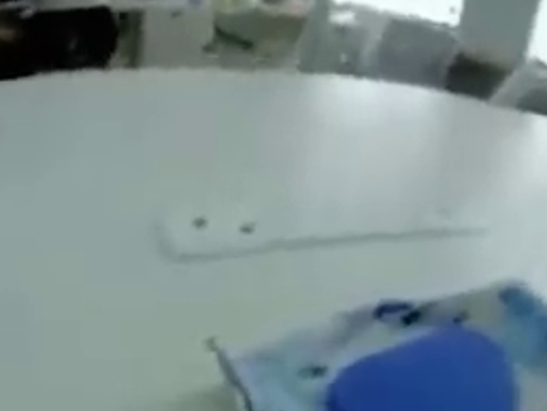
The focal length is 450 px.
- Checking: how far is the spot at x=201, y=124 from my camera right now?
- 20.6 in.
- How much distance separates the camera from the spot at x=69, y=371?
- 7.5 in.
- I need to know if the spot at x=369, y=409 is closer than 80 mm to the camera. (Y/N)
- N.
